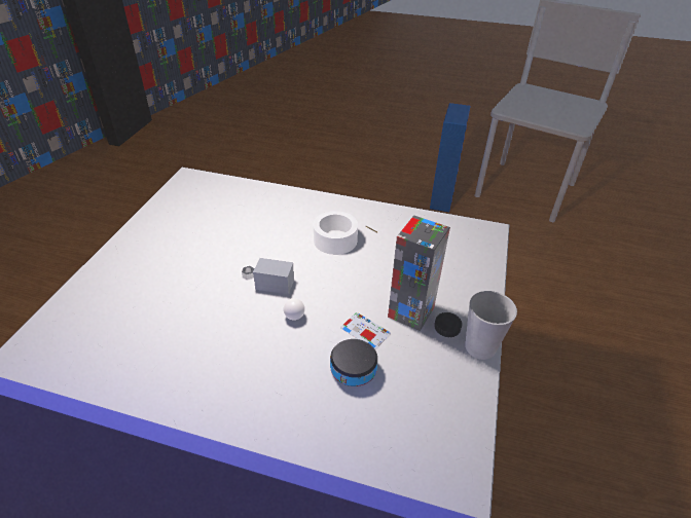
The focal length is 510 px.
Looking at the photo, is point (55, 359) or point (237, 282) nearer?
point (55, 359)

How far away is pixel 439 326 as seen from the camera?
0.979 m

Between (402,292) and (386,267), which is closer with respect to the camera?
(402,292)

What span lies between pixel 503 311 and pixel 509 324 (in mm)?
56

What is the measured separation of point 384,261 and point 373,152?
1893 mm

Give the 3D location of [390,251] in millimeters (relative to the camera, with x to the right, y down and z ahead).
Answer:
(103, -18, 1168)

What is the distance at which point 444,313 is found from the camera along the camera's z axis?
1.003 m

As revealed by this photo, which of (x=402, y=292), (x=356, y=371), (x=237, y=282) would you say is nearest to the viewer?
(x=356, y=371)

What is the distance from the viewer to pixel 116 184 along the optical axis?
2628mm

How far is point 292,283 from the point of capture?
107.7 cm

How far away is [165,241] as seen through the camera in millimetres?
1179

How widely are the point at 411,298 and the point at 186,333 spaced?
43.7cm

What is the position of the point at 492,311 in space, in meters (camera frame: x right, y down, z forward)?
(0.271, 0.098, 0.940)

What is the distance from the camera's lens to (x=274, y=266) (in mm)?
1046

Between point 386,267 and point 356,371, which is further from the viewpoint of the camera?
point 386,267

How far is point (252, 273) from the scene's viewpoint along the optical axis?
3.557 ft

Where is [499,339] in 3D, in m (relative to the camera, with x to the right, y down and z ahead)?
(0.271, 0.143, 0.897)

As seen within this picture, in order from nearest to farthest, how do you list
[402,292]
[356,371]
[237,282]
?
[356,371] < [402,292] < [237,282]

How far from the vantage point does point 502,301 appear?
36.11 inches

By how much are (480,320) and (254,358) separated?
1.352 ft

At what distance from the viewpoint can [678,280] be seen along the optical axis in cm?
216.8

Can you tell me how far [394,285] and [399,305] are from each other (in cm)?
5.0

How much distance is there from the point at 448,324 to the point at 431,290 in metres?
0.088
